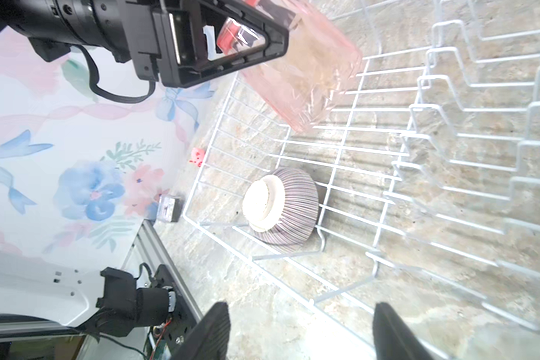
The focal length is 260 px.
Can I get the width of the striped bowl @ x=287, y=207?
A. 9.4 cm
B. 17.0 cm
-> A
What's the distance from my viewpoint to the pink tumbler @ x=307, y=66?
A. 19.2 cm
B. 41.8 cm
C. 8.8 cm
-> A
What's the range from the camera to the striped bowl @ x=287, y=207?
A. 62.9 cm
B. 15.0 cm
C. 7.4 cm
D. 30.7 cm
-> D
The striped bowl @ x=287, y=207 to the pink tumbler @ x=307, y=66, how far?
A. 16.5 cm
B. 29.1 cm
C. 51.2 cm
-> A
